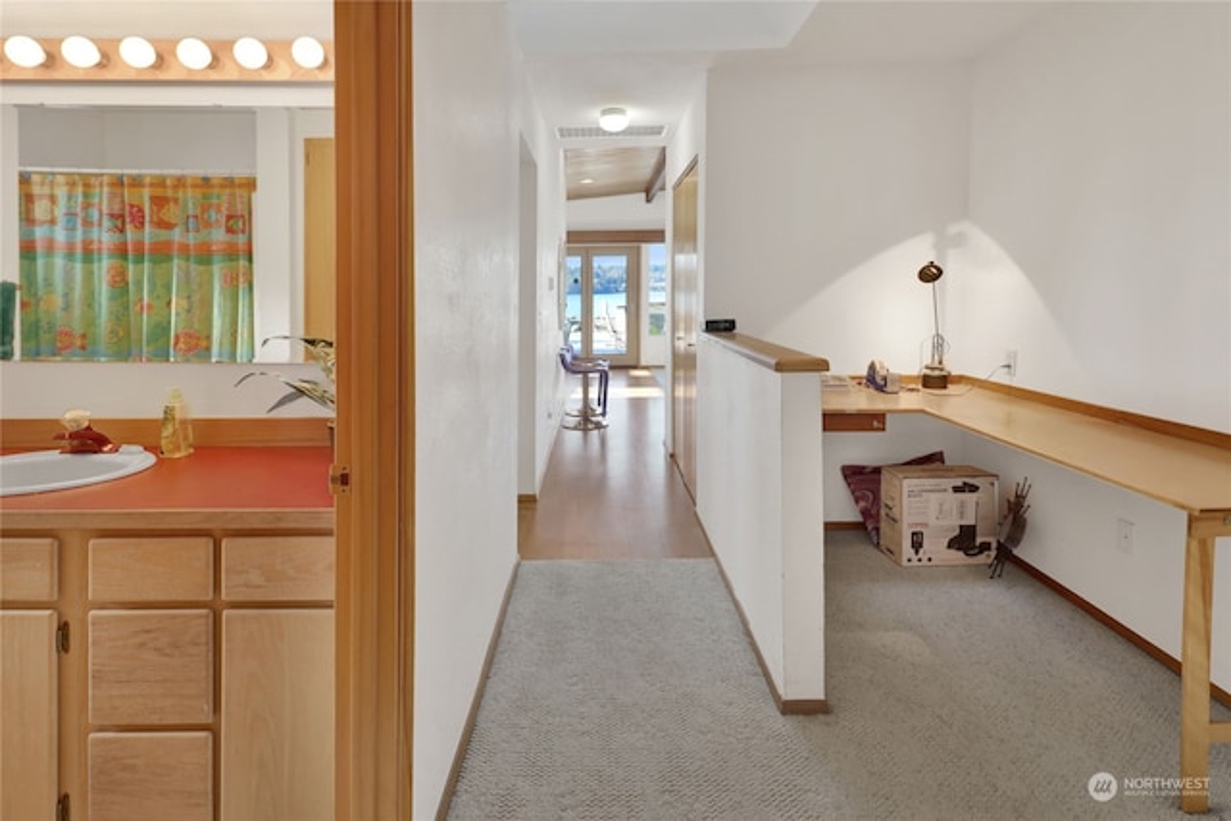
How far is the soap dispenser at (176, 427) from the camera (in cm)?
192.6
